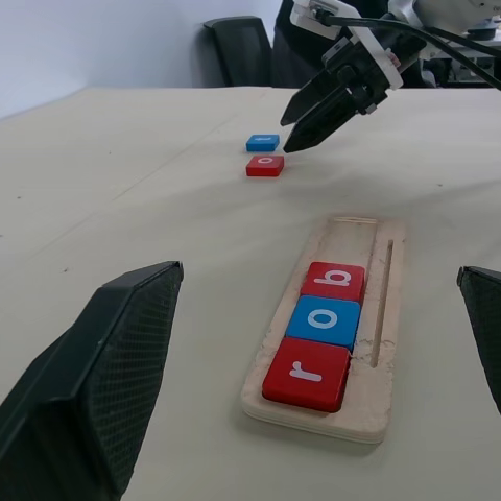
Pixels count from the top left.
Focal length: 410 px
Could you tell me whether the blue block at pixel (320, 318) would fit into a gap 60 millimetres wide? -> yes
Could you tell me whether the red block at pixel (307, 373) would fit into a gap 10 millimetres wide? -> no
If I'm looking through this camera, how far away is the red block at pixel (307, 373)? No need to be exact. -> 163 millimetres
